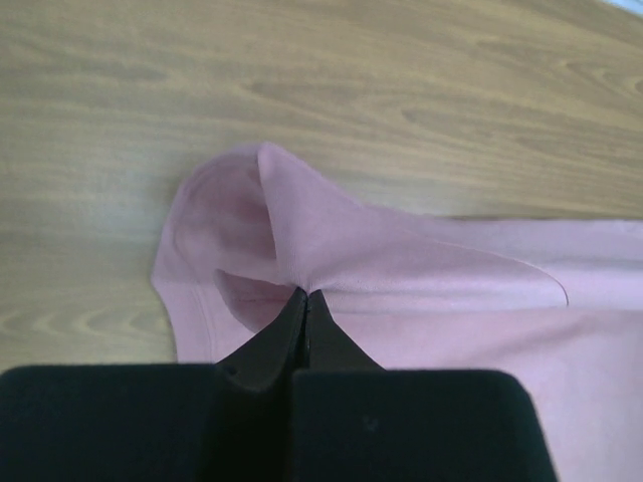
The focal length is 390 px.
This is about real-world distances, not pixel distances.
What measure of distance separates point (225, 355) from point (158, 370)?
0.26m

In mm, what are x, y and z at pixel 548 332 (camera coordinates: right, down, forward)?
(216, 84, 376)

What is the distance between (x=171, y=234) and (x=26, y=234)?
8.4 cm

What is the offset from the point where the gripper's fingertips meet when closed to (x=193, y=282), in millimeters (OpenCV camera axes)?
(-83, 7, 120)

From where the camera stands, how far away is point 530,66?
0.34 metres

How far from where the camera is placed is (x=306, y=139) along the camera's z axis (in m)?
0.29

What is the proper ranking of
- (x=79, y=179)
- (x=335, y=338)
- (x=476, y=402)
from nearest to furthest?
(x=476, y=402), (x=335, y=338), (x=79, y=179)

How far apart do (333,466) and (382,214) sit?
0.28 m

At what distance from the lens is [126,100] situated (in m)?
0.25

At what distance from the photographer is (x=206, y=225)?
0.27m

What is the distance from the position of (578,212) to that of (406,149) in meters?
0.20

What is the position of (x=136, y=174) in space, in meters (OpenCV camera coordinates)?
(-0.122, -0.047, 0.254)

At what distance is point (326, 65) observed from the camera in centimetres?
28.4

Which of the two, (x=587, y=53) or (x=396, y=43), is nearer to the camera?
(x=396, y=43)

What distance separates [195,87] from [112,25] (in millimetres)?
59

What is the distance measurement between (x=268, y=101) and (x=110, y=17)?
10.7 cm

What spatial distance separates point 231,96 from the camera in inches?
10.50

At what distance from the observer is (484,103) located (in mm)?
330

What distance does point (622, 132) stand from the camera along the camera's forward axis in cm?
38.3

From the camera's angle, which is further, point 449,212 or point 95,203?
point 449,212

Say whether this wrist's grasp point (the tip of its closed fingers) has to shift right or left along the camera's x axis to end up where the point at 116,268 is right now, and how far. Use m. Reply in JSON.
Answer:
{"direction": "left", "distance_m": 0.130}

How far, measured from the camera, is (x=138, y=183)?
25.5 centimetres

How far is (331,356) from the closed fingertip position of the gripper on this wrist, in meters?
0.07

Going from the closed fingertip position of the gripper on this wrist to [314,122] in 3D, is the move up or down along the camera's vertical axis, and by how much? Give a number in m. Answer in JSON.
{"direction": "up", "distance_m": 0.109}

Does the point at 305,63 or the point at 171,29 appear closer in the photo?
the point at 171,29

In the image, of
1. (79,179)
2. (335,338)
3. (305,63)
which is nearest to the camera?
(335,338)

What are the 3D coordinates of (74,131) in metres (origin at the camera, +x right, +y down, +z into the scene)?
(-0.154, -0.071, 0.240)
